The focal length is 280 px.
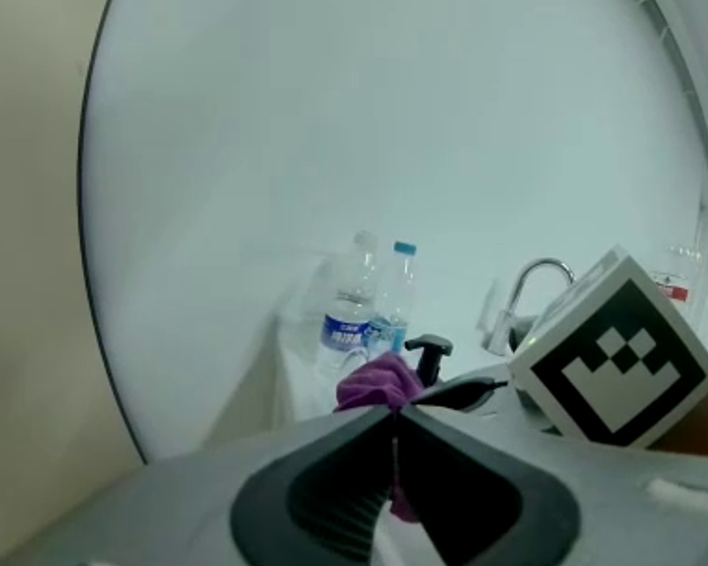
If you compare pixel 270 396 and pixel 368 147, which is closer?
pixel 368 147

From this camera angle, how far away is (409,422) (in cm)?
9.5

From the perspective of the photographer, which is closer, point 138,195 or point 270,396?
point 138,195

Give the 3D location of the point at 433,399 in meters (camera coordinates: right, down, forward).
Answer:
(0.057, 0.087, 0.193)

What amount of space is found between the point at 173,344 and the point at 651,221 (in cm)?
191.6

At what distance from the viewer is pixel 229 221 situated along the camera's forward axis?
43.3 cm

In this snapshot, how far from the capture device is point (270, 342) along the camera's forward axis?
19.80 inches

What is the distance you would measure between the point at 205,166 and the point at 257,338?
0.990 ft

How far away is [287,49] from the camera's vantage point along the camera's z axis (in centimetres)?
38.2

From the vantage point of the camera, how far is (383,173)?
0.49 m

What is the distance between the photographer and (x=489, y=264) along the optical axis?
0.62 metres

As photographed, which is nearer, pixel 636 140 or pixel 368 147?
pixel 368 147

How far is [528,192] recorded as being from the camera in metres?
0.61

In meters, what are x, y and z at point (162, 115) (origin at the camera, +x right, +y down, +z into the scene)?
(-0.304, -0.251, 0.356)

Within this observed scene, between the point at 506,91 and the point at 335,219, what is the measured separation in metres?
0.52

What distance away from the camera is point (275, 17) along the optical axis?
35.9cm

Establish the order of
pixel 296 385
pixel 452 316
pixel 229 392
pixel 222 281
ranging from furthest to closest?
1. pixel 452 316
2. pixel 229 392
3. pixel 222 281
4. pixel 296 385

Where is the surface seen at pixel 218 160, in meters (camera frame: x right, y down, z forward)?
(-0.217, -0.189, 0.404)

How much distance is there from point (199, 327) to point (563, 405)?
507mm

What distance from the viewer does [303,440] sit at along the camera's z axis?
0.261 ft

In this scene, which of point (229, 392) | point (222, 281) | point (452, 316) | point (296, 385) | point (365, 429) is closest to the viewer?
point (365, 429)

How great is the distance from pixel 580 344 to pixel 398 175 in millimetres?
477

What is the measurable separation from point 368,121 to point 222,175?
0.27 meters
